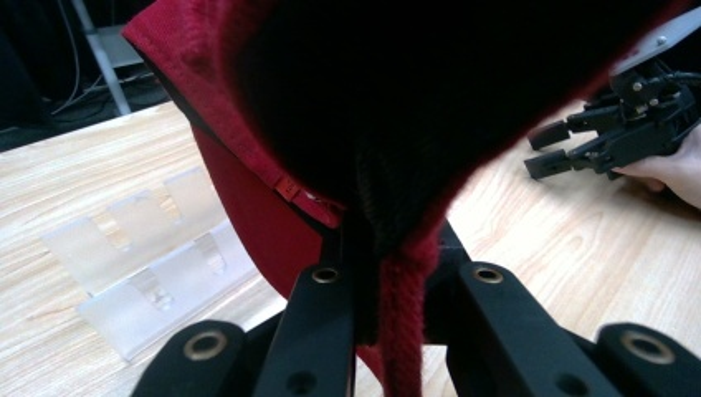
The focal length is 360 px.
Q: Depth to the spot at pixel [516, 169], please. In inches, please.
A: Roughly 15.5 in
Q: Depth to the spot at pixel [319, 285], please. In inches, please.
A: Roughly 2.8 in
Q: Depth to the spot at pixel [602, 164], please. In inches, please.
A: Roughly 11.9 in
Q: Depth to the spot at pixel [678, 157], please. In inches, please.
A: Roughly 11.4 in
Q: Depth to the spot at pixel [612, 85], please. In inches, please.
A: Roughly 11.6 in
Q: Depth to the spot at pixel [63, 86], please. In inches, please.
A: Roughly 59.1 in
